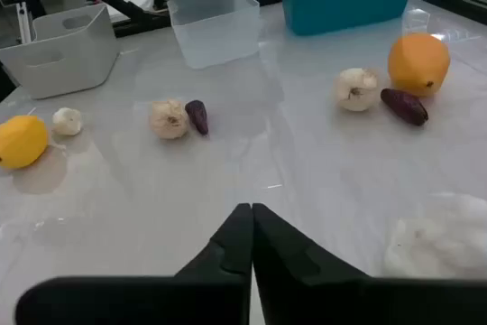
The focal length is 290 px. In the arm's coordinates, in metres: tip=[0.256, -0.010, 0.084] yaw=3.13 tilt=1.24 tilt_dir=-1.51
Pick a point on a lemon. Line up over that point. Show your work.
Lemon: pixel (17, 140)
Spot straight below the gripper: (277, 315)
Offset right in the picture ≈ -0.236 m
Offset up in the picture ≈ 0.171 m
Picture right, in the arm's axes = (cos(yaw), sin(yaw)) = (cos(3.13), sin(3.13)) = (-1.000, 0.012)
Picture up, in the arm's axes = (-sin(yaw), cos(yaw)) = (-0.012, -1.000)
Move = offset right · picture right + offset up · picture up = -0.236 · (-1.000, 0.012) + 0.171 · (-0.012, -1.000) = (0.234, -0.174) m
Target = tip + move = (0.256, -0.010) + (0.234, -0.174) = (0.490, -0.184) m
Distance to move = √(0.234² + (-0.174)²) = 0.292 m
Already lined up (within 0.02 m)? 0.292 ≥ 0.02, so no
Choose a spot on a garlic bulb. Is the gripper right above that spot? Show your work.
Garlic bulb: pixel (357, 80)
Spot straight below the gripper: (277, 315)
Offset right in the picture ≈ 0.103 m
Offset up in the picture ≈ 0.185 m
Picture right, in the arm's axes = (cos(yaw), sin(yaw)) = (cos(3.13), sin(3.13)) = (-1.000, 0.012)
Picture up, in the arm's axes = (-sin(yaw), cos(yaw)) = (-0.012, -1.000)
Move = offset right · picture right + offset up · picture up = 0.103 · (-1.000, 0.012) + 0.185 · (-0.012, -1.000) = (-0.105, -0.184) m
Target = tip + move = (0.256, -0.010) + (-0.105, -0.184) = (0.151, -0.194) m
Distance to move = √((-0.105)² + (-0.184)²) = 0.212 m
Lined up (within 0.02 m)? 0.212 ≥ 0.02, so no
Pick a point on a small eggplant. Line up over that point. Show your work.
Small eggplant: pixel (403, 103)
Spot straight below the gripper: (277, 315)
Offset right in the picture ≈ 0.139 m
Offset up in the picture ≈ 0.168 m
Picture right, in the arm's axes = (cos(yaw), sin(yaw)) = (cos(3.13), sin(3.13)) = (-1.000, 0.012)
Picture up, in the arm's axes = (-sin(yaw), cos(yaw)) = (-0.012, -1.000)
Move = offset right · picture right + offset up · picture up = 0.139 · (-1.000, 0.012) + 0.168 · (-0.012, -1.000) = (-0.141, -0.166) m
Target = tip + move = (0.256, -0.010) + (-0.141, -0.166) = (0.115, -0.176) m
Distance to move = √((-0.141)² + (-0.166)²) = 0.218 m
Already lined up (within 0.02 m)? 0.218 ≥ 0.02, so no
